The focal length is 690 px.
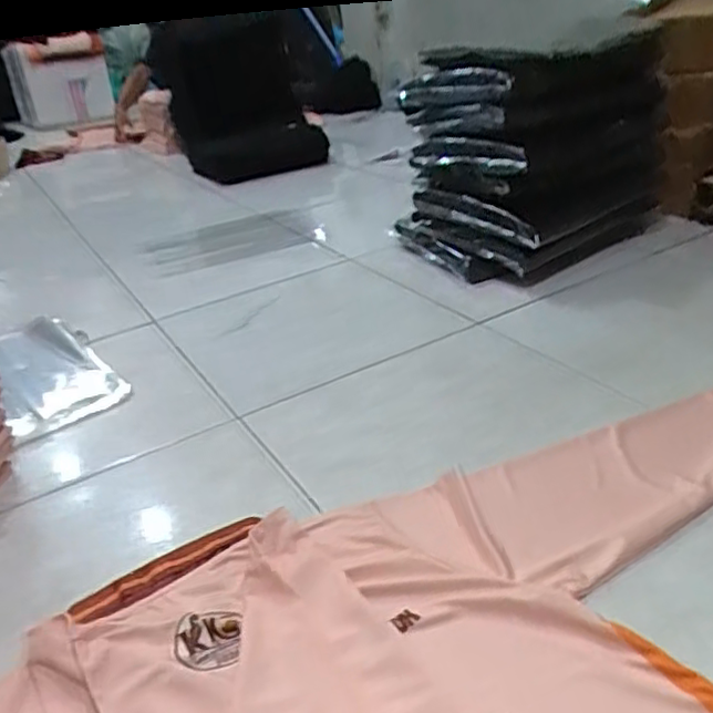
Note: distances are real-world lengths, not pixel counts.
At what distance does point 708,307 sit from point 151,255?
3.863 feet

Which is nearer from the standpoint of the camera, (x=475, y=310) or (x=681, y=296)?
(x=681, y=296)

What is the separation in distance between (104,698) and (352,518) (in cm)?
26.9

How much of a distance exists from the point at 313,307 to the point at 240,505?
494 mm

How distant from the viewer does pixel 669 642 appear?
536 millimetres

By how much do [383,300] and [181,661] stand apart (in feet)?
2.524

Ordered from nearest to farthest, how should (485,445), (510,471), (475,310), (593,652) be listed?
(593,652), (510,471), (485,445), (475,310)

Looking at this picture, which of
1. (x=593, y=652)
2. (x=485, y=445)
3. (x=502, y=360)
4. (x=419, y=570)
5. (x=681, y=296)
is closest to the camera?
(x=593, y=652)

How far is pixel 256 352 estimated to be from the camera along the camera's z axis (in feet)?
3.899

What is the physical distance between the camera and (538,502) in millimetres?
682

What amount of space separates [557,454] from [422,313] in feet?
1.529

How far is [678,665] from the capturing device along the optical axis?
1.674 ft

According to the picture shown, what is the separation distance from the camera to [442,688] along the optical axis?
52.5cm

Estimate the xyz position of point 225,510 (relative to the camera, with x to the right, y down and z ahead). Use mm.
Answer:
(-148, 174, 781)

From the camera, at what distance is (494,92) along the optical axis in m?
1.120

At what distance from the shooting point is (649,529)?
0.635 metres

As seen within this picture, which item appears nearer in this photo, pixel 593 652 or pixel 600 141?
pixel 593 652

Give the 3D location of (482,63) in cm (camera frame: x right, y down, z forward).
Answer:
(20.0, -46.6, 110.7)

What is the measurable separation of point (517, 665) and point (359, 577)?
0.520 feet

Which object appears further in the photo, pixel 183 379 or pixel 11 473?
pixel 183 379

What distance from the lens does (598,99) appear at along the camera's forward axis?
1.201 metres

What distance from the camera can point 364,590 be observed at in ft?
2.009

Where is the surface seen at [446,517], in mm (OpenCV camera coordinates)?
(88, 157, 679)
